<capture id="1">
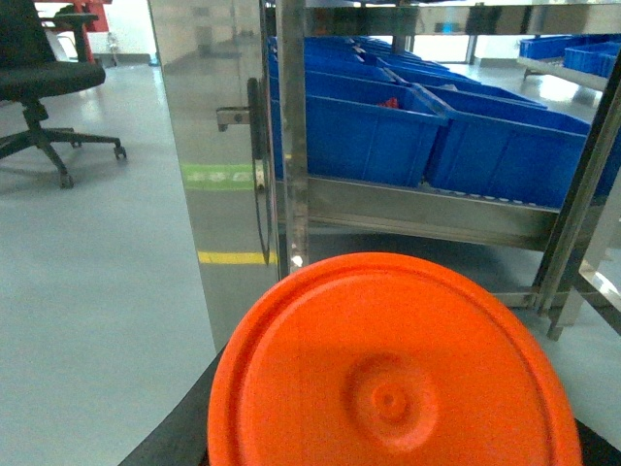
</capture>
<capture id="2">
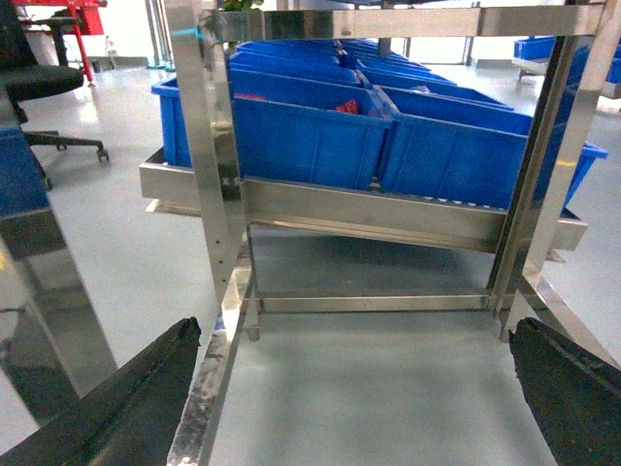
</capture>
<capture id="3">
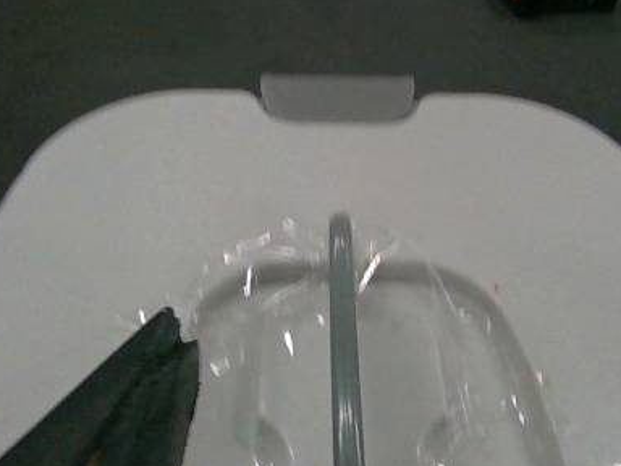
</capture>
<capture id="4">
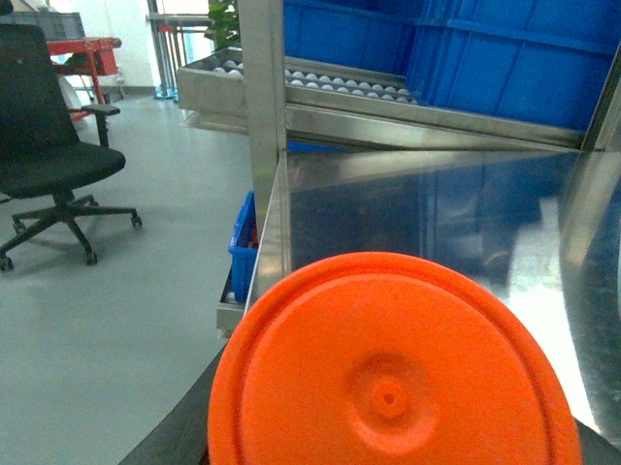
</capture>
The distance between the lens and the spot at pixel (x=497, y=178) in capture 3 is 219 millimetres.
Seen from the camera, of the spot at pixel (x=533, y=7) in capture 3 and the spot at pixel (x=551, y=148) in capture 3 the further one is the spot at pixel (x=533, y=7) in capture 3.
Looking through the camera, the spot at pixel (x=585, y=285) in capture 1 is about 762 millimetres away.
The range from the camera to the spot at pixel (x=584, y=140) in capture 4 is 734 millimetres.
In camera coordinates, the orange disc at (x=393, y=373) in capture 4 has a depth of 66 millimetres.
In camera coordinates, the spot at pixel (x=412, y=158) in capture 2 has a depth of 833 millimetres.
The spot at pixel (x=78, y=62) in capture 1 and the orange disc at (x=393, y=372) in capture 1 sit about 2095 millimetres from each other.
